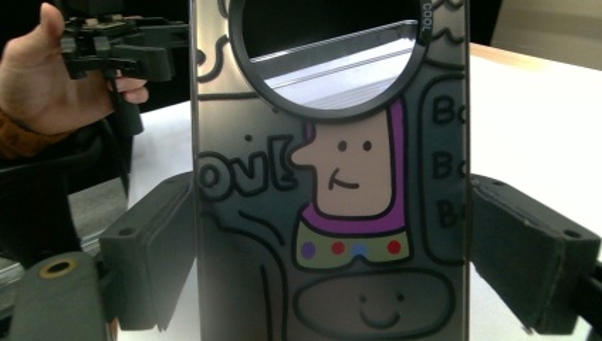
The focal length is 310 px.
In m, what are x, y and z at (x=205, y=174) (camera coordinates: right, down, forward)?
(-0.024, 0.001, 0.077)

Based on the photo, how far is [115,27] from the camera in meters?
0.266

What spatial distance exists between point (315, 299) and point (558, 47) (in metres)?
1.688

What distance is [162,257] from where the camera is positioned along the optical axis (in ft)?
0.217

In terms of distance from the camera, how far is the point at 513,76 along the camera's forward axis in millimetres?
390

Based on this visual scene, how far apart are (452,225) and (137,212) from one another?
7.5 centimetres

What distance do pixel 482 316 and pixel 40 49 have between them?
1.205 ft

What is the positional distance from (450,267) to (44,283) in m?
0.086

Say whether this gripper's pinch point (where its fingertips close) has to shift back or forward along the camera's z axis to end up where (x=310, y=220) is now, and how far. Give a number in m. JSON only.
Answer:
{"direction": "back", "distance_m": 0.036}

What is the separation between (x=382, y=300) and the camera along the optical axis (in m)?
0.078

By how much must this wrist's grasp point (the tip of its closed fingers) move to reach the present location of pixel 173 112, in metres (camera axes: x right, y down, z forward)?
(-0.202, -0.094, 0.358)

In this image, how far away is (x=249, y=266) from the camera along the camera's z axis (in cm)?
7.8

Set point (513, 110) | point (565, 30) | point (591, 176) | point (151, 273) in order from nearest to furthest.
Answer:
point (151, 273) < point (591, 176) < point (513, 110) < point (565, 30)

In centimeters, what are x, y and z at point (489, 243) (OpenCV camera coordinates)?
(4.6, 1.8, 7.5)

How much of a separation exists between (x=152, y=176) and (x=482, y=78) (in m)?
0.419

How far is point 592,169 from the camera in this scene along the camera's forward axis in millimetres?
241

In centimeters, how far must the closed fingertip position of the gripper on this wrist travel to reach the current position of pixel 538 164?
23.8

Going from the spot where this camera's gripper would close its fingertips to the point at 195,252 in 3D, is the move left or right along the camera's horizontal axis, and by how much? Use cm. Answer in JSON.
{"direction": "left", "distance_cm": 3.8}

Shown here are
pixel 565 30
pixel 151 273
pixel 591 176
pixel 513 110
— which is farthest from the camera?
pixel 565 30

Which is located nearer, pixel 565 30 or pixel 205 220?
pixel 205 220

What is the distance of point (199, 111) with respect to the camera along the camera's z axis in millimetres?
76

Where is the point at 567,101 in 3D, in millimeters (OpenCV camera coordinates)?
(282, -73, 324)

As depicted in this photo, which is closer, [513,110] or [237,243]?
[237,243]

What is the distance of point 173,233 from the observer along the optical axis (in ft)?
0.232

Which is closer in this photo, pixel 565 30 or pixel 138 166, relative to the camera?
pixel 138 166

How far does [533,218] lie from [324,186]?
0.045 meters

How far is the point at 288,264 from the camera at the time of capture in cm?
7.7
